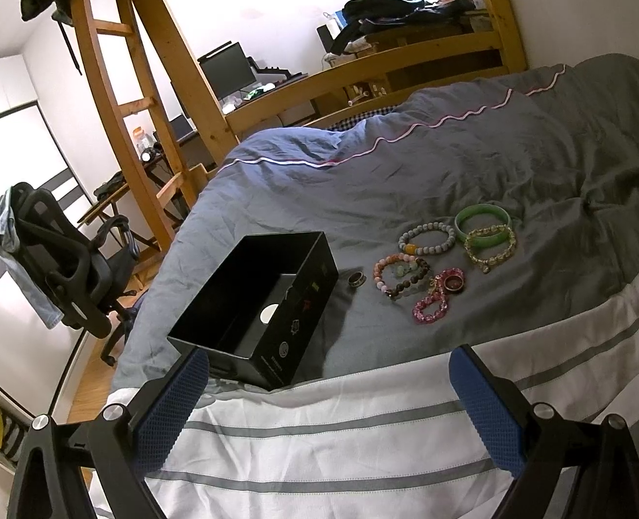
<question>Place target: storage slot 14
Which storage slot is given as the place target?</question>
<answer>Slot 14</answer>
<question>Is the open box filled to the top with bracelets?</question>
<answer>No, it's mostly empty.</answer>
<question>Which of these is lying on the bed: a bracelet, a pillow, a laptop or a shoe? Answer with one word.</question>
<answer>Bracelet</answer>
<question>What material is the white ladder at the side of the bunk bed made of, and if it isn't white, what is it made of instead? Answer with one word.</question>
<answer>Wood</answer>
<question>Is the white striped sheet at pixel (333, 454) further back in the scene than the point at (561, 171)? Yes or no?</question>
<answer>no</answer>
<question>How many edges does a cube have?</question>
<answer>12 edges</answer>
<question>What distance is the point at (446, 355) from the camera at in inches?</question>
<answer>8.1 inches</answer>
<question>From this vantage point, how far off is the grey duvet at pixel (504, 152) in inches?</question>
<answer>15.2 inches</answer>
